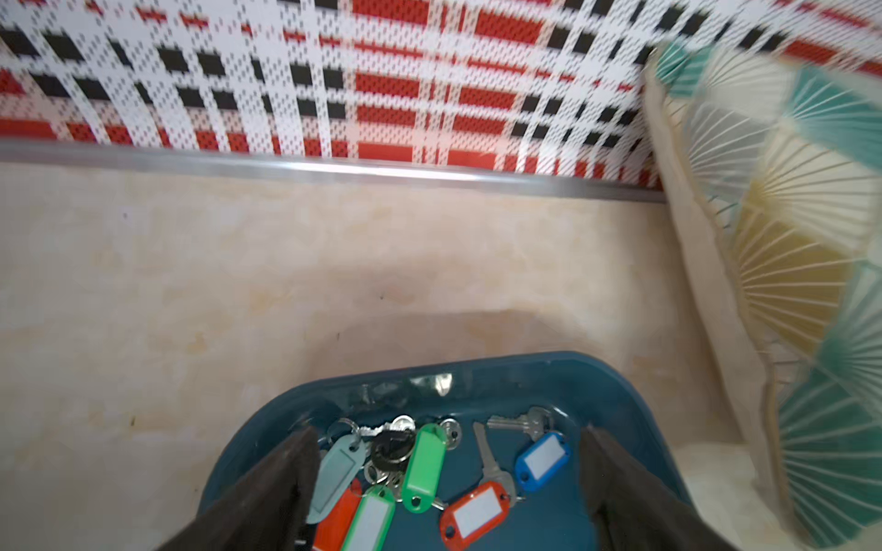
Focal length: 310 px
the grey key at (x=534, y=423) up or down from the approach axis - Down
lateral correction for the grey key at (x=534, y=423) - Right: 6.9 centimeters
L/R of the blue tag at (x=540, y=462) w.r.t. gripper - Right
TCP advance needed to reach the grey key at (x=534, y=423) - 10.2 centimeters
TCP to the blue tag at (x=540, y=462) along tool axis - 7.8 centimeters
